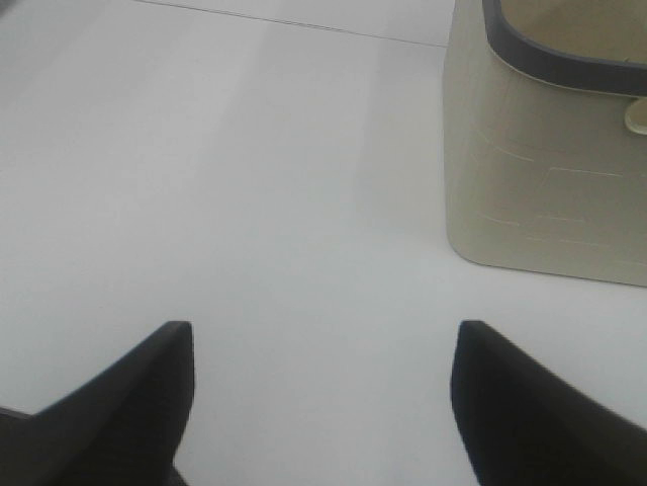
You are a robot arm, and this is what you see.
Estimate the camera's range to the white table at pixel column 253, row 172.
~0.51 m
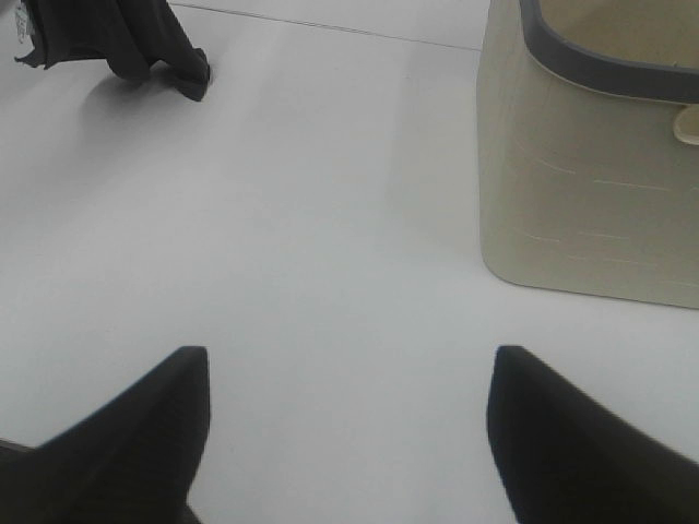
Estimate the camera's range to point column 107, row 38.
~0.52 m
